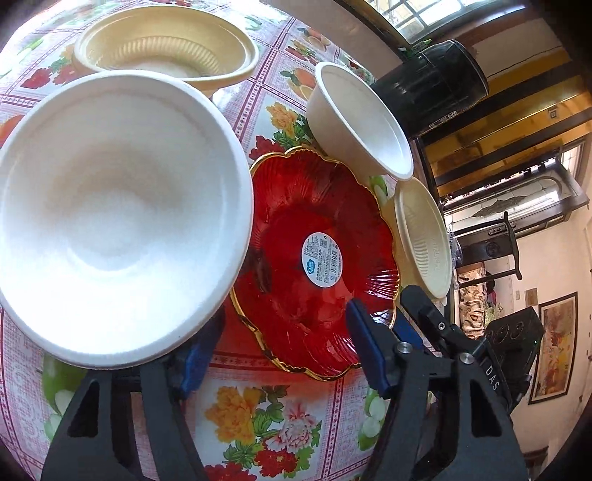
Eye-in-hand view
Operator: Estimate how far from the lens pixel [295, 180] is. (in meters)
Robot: ~0.161 m
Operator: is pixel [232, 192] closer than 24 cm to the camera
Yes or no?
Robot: Yes
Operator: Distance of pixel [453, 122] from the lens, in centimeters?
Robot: ~93.1 cm
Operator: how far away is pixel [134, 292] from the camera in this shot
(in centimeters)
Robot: ~8.2 cm
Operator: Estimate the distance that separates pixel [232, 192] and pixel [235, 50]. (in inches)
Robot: ~5.8 in
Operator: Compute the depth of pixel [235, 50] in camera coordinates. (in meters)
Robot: ~0.138 m
